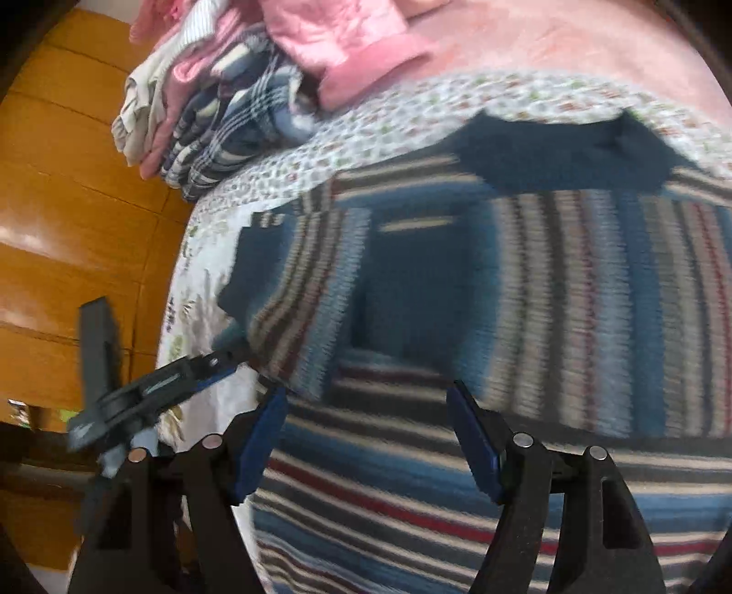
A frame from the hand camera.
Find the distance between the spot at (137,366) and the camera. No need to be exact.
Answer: Somewhere near 1.13 metres.
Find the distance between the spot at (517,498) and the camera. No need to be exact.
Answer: Somewhere near 0.05 metres.
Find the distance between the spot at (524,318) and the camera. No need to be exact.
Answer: Somewhere near 0.14 metres.
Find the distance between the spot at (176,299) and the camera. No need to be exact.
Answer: Somewhere near 0.48 metres.
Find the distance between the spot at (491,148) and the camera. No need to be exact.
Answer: Somewhere near 0.17 metres.
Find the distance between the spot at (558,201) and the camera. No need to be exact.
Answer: Somewhere near 0.13 metres.
